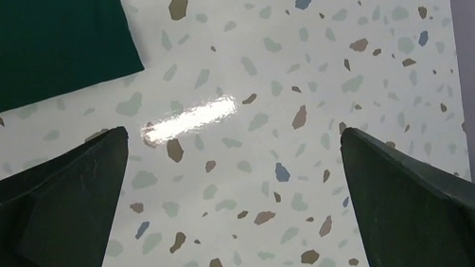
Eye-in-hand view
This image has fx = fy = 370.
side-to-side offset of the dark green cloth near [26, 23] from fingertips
left by 13.9 centimetres
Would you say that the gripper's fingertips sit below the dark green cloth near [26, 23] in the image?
yes
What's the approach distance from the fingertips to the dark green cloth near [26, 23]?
11.1 centimetres
